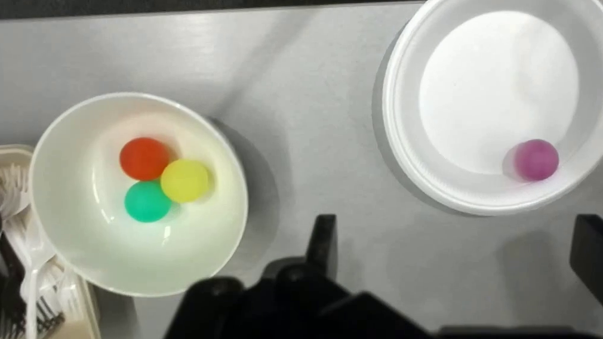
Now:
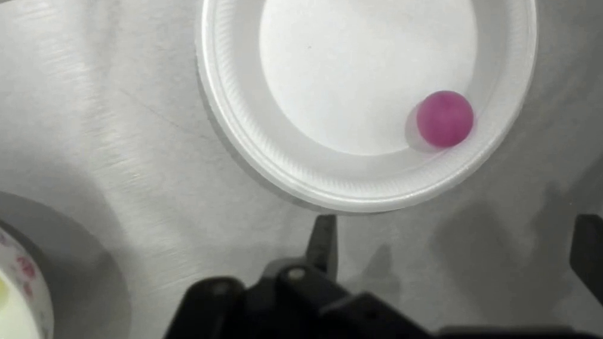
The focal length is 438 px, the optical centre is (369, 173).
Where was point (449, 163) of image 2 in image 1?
[529, 193]
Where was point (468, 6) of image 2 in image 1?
[576, 84]
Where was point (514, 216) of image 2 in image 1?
[567, 249]
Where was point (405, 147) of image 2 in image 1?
[499, 172]
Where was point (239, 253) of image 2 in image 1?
[359, 214]
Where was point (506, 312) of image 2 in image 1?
[539, 325]
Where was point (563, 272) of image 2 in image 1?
[594, 307]
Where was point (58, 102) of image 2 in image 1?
[283, 79]
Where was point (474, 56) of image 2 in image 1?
[570, 121]
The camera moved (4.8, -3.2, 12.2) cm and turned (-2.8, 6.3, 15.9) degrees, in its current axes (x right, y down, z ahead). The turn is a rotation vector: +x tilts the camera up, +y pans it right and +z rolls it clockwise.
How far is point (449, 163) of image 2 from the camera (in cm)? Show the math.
Match in image 1: (529, 193)
Lens distortion: small
Corrected for the turn = (529, 193) rotated by (2.8, -6.3, -15.9) degrees = (474, 135)
Disparity in y = 135 - 163 = -28 px
Pixels from centre = 135 - 173 = -38 px
Depth = (focal length · move down - pixels from centre · move ahead) / disparity = (438 · (-3.2) - (-38) · 12.2) / (-28) = (-1401.6 - (-463.6)) / (-28) = -938 / (-28) = 33.5 cm
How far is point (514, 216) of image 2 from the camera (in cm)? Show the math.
Match in image 1: (567, 249)
Lens distortion: small
Corrected for the turn = (567, 249) rotated by (2.8, -6.3, -15.9) degrees = (521, 177)
Disparity in y = 177 - 216 = -39 px
Pixels from centre = 177 - 173 = 4 px
Depth = (focal length · move down - pixels from centre · move ahead) / disparity = (438 · (-3.2) - 4 · 12.2) / (-39) = (-1401.6 - 48.8) / (-39) = -1450.4 / (-39) = 37.2 cm
